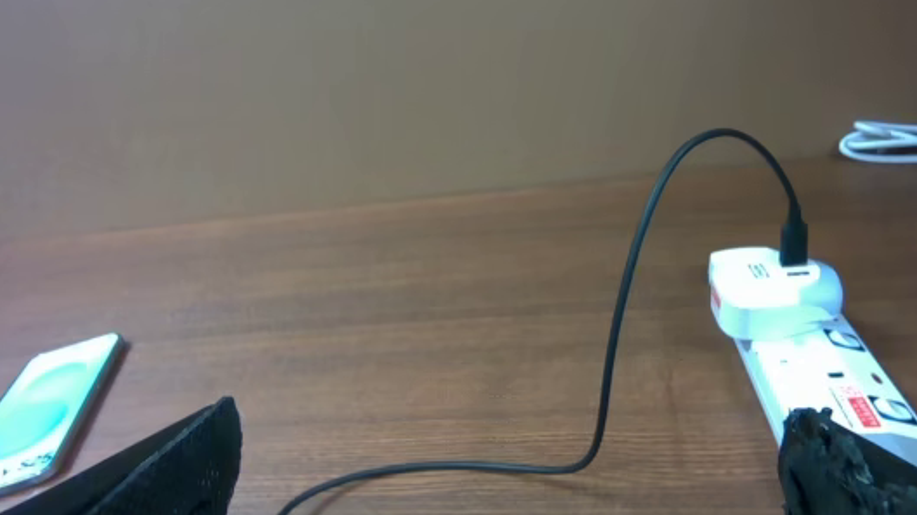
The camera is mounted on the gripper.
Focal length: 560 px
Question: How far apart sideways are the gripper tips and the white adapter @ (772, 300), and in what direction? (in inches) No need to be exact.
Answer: Right 6 in.

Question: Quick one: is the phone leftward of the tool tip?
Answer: Yep.

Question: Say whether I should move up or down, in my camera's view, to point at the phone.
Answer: Down.

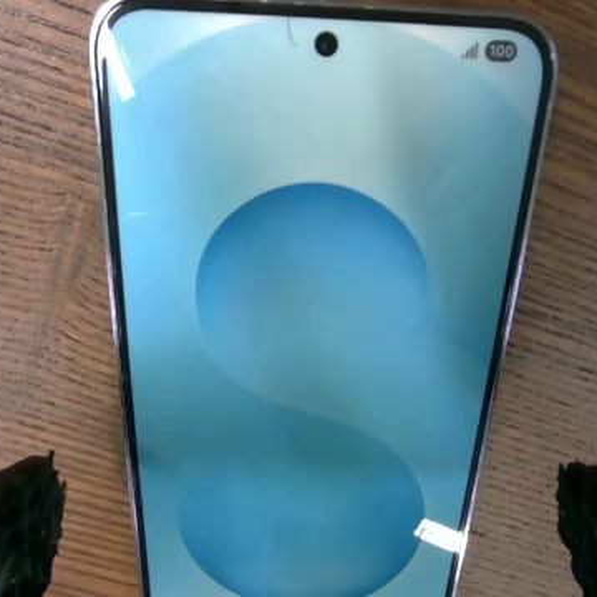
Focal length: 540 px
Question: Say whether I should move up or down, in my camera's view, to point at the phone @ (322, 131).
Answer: Up.

